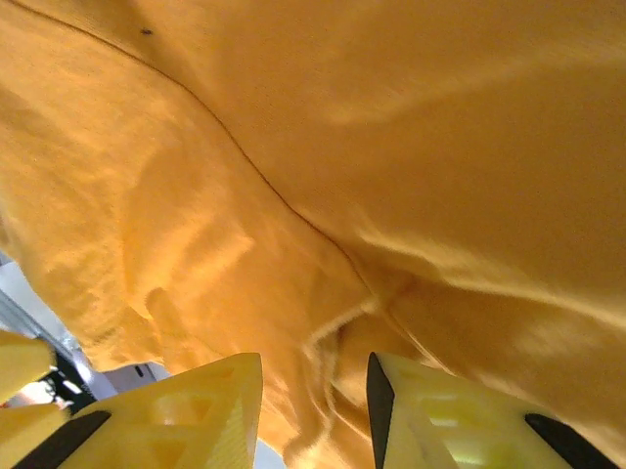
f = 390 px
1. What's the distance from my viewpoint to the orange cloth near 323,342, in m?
about 0.118 m
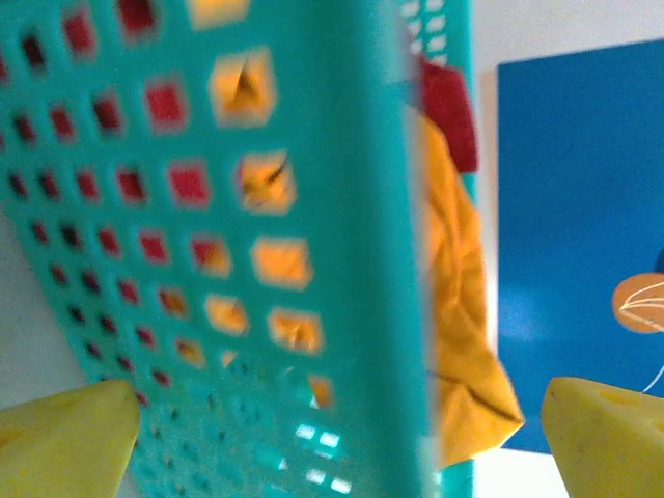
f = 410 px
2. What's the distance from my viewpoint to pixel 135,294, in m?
about 0.087 m
